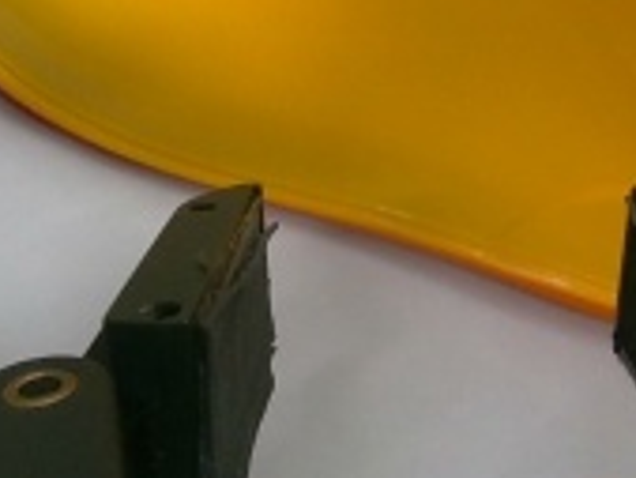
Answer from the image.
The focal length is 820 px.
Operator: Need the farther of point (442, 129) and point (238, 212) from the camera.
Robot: Farther: point (442, 129)
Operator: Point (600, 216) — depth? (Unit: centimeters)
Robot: About 17.5 centimeters from the camera.
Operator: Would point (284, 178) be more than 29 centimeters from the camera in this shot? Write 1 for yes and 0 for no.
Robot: 0
